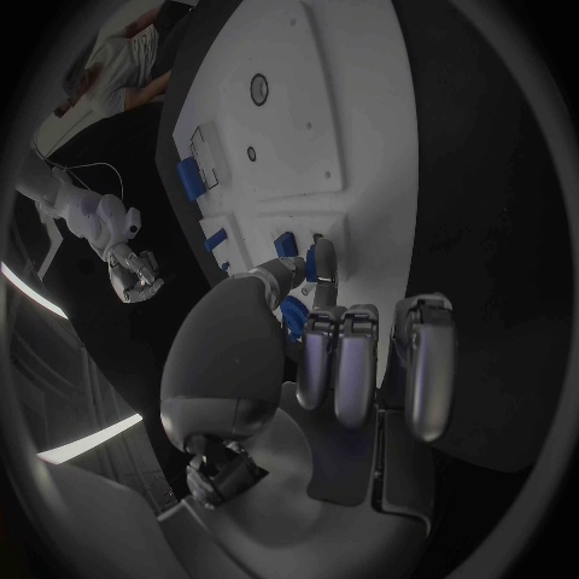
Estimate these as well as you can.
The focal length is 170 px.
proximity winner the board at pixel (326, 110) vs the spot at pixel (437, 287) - The board at pixel (326, 110)
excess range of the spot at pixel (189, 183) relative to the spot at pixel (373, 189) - 13.1 cm
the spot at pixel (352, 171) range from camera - 9.8 cm
